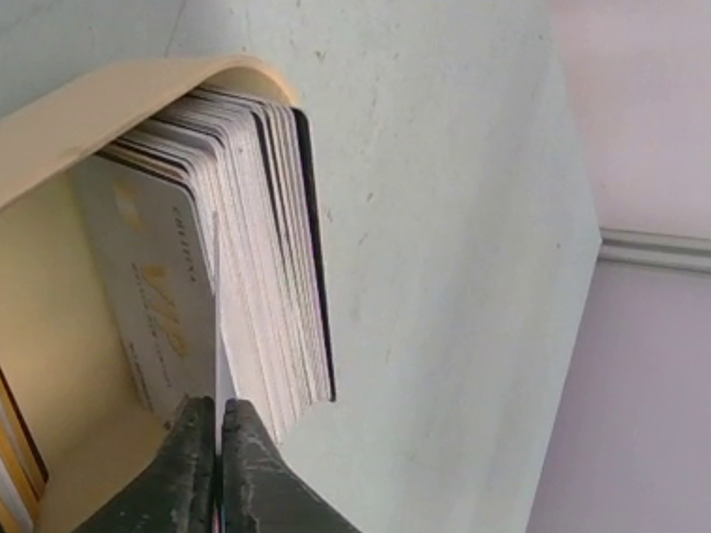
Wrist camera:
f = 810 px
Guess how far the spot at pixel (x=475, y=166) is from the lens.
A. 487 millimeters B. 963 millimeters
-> A
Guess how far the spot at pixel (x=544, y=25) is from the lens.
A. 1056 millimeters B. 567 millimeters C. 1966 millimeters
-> B
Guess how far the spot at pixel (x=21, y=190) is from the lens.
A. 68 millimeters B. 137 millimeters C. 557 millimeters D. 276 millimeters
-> B
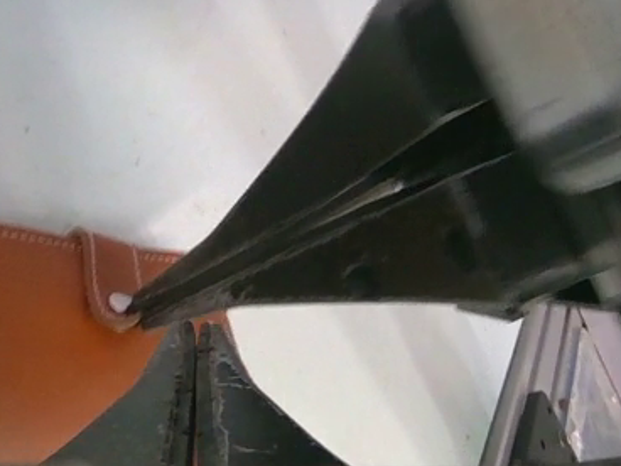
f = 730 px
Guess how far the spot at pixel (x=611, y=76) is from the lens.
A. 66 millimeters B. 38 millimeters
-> A
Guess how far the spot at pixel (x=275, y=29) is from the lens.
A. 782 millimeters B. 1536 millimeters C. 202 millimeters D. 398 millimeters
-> D
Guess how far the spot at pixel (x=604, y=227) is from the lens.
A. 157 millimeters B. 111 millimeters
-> B
